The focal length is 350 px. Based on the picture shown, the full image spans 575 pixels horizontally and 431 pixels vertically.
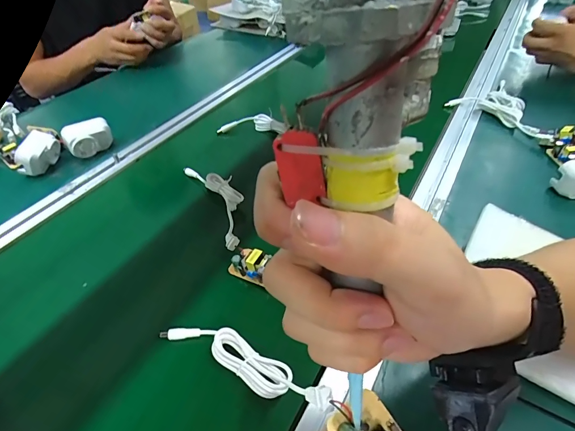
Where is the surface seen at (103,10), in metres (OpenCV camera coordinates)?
(-0.490, -0.548, 0.930)

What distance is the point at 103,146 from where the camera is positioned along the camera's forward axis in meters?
0.583

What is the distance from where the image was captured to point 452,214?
451 millimetres

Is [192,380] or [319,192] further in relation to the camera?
[192,380]

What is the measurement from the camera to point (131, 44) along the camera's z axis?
2.682ft

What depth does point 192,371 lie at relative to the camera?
328 millimetres

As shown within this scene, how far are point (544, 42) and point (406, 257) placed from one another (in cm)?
80.7

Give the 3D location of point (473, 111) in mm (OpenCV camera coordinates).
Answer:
(327, -182, 633)

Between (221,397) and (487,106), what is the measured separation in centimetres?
62.7

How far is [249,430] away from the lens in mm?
310

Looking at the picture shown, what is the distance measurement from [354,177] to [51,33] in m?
1.116

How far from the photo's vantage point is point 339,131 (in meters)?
0.114

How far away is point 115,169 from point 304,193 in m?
0.500

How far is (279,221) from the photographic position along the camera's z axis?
13.3 centimetres

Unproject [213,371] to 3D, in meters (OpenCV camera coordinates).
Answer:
(-0.069, 0.147, 0.330)

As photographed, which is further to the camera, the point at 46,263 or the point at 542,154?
the point at 46,263

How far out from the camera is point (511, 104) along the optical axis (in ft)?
2.015

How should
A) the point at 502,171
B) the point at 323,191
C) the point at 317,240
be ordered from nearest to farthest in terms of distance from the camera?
the point at 317,240, the point at 323,191, the point at 502,171

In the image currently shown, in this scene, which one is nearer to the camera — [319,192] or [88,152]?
[319,192]

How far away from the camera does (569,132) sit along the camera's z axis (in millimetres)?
531

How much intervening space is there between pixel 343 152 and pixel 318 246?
32 millimetres

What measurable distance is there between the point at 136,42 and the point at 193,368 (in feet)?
2.546

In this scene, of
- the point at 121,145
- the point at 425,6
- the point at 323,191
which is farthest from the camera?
the point at 121,145
